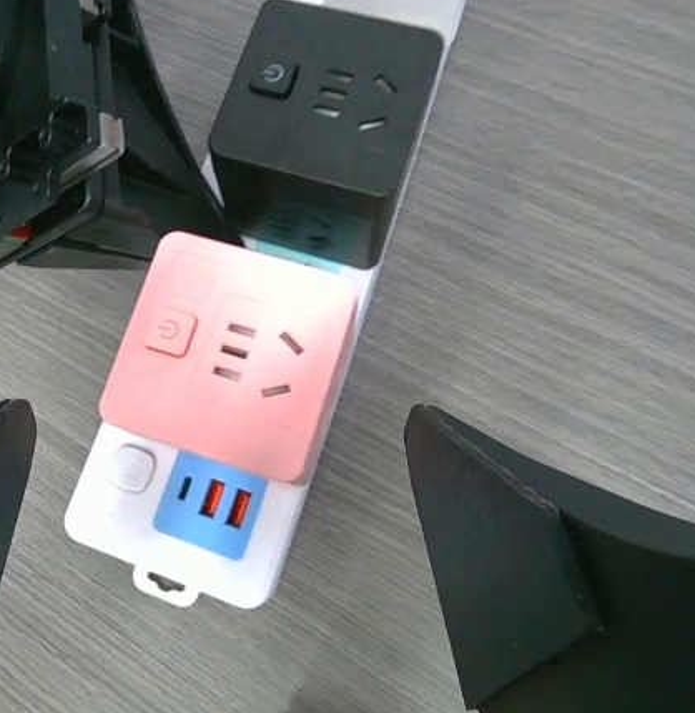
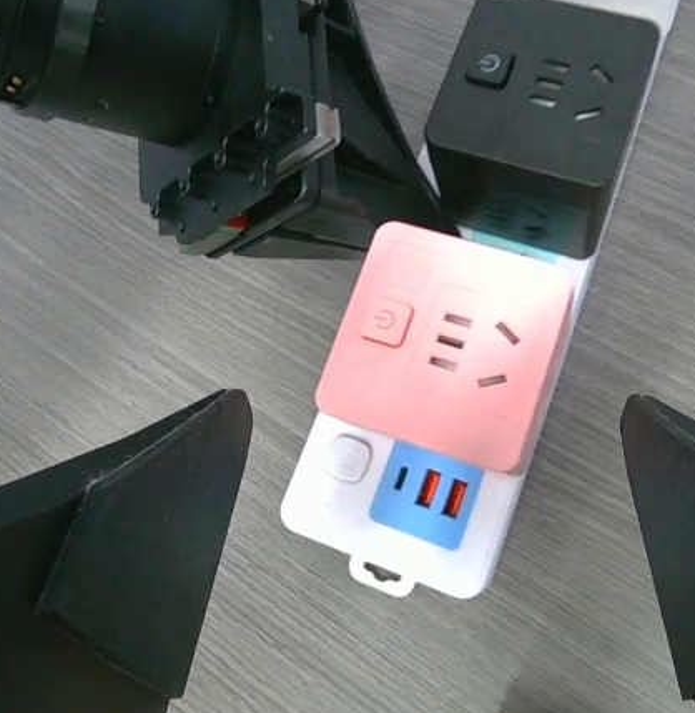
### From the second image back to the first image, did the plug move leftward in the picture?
Yes.

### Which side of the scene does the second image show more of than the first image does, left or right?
Left.

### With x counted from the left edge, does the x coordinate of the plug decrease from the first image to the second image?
No.

